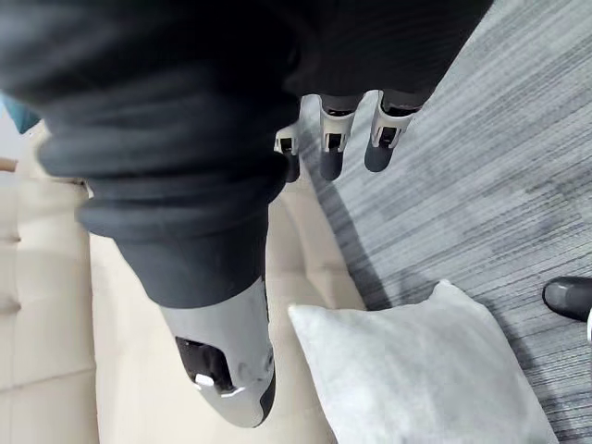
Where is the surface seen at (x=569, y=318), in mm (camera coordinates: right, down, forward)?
(449, 138, 440)

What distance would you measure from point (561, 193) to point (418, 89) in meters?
0.58

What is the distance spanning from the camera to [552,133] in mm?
496

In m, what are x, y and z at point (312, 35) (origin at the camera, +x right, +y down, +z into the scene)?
(0.004, -0.038, 0.054)

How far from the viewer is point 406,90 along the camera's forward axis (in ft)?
0.28

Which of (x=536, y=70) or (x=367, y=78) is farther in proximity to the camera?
(x=536, y=70)

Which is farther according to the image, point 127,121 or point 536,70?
point 536,70

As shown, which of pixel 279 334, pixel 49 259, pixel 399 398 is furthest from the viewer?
pixel 49 259

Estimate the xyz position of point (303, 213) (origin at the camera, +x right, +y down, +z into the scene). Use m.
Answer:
(0.039, -0.051, 0.733)

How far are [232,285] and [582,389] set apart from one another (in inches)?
24.48

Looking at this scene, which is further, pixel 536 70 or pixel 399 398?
pixel 536 70

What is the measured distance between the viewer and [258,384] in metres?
0.07

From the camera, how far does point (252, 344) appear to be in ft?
0.23

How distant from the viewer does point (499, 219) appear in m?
0.52

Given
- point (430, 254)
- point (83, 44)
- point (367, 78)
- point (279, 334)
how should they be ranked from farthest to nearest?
1. point (430, 254)
2. point (279, 334)
3. point (367, 78)
4. point (83, 44)

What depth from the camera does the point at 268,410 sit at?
0.268ft

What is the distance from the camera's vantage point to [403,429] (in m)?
0.27

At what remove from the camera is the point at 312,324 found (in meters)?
0.36

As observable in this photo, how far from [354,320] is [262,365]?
0.32 m

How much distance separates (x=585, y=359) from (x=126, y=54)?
0.65 m

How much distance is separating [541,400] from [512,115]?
0.51 m

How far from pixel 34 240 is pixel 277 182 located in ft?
3.63

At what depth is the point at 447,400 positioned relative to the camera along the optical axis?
0.980 ft
